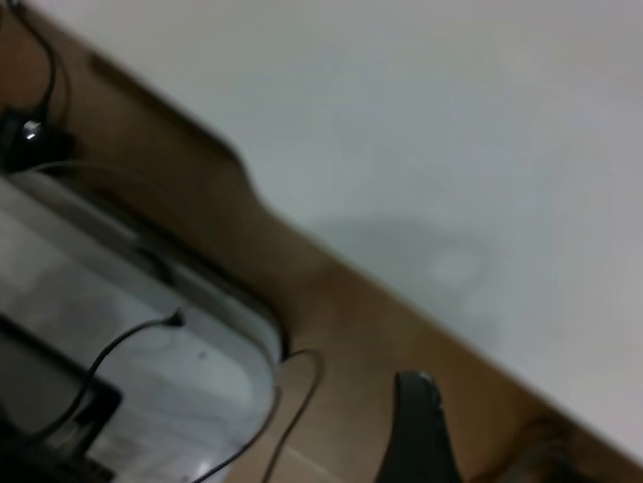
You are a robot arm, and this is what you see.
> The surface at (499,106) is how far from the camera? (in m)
0.468 m
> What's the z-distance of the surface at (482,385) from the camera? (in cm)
66.0 cm
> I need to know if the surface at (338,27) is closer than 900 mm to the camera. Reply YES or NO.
YES
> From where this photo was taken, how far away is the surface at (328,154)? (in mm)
471 mm
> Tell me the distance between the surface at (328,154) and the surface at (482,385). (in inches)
13.3 in
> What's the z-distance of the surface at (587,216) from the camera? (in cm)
47.2 cm
